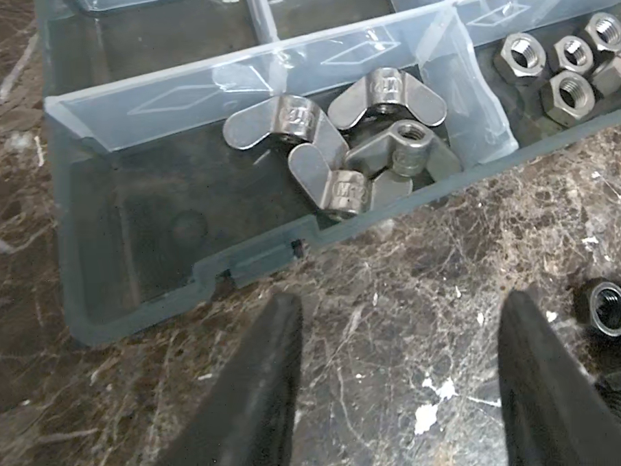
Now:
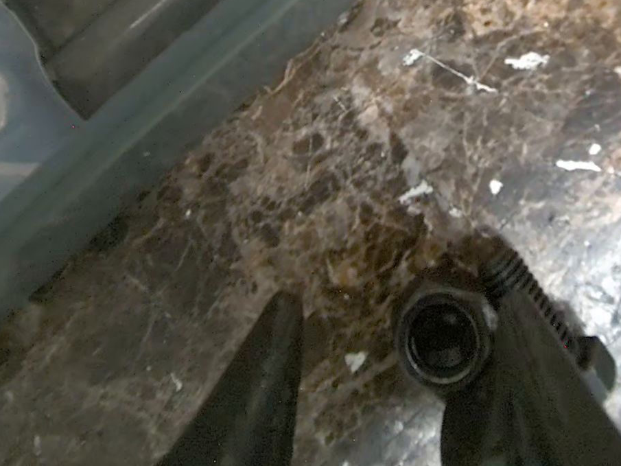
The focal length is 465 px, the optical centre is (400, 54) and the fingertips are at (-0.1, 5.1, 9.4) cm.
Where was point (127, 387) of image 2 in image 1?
[431, 284]
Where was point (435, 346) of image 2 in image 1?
[604, 313]
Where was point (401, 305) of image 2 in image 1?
[589, 287]
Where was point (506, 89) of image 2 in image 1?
out of view
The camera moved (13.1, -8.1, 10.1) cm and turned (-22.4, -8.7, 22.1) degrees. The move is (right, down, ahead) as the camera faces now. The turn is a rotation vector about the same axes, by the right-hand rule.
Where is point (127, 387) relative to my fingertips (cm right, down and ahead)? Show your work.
Match in image 1: (431, 284)
Lens distortion: small
With the camera's turn undone = (431, 284) rotated by (22.4, 8.7, -22.1) degrees = (542, 54)
Disparity in x = 542 − 127 = 415 px
Pixels from centre = 542 − 400 = 142 px
Depth = (focal length × move right − pixels from centre × move ahead) / disparity = (465 × 13.1 − 142 × 10.1) / 415 = (6091.5 − 1434.2) / 415 = 4657.3 / 415 = 11.2 cm
Right of the camera ≈ -6.6 cm
Down from the camera ≈ 7.5 cm
Offset = (right, down, depth) − fingertips = (-6.6, 7.5, 11.2) − (-0.1, 5.1, 9.4) = (-6.5, 2.4, 1.8) cm
Between the fingers? no
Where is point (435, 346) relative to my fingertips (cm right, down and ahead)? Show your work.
Match in image 1: (604, 313)
Lens distortion: small
With the camera's turn undone = (604, 313) rotated by (22.4, 8.7, -22.1) degrees = (719, 21)
Disparity in y = 21 − 346 = -325 px
Pixels from centre = 21 − 54 = -33 px
Depth = (focal length × move down − pixels from centre × move ahead) / disparity = (465 × (-8.1) − (-33) × 10.1) / (-325) = (-3766.5 − (-333.3)) / (-325) = -3433.2 / (-325) = 10.6 cm
Right of the camera ≈ 0.8 cm
Down from the camera ≈ 6.3 cm
Offset = (right, down, depth) − fingertips = (0.8, 6.3, 10.6) − (-0.1, 5.1, 9.4) = (0.9, 1.2, 1.2) cm
Between the fingers? maybe
